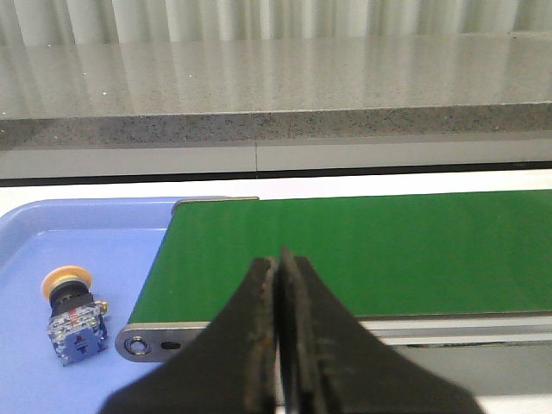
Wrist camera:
> Which one is less deep in the scene, the blue tray at (104,232) or the green conveyor belt at (363,250)?
green conveyor belt
> Camera-to-point at (350,354) range? Measure in metres. Roughly is fine.
0.07
> How far is the point at (457,148) from where the picture was taken? Measure in metres. Roughly is fine.
0.57
> How far back from the lens is the point at (93,275)? Measure in metres. Roughly is fine.
0.41
> In this picture, how far from the camera is the point at (47,40)? Measure in metres. Roughly is fine.
1.01
> Need depth of the button at (72,312) from the camera. Measure in metres. Roughly is fine.
0.32
> Can you tell how far the point at (184,328) is from the camera? Measure in metres. Roughly is fine.
0.25
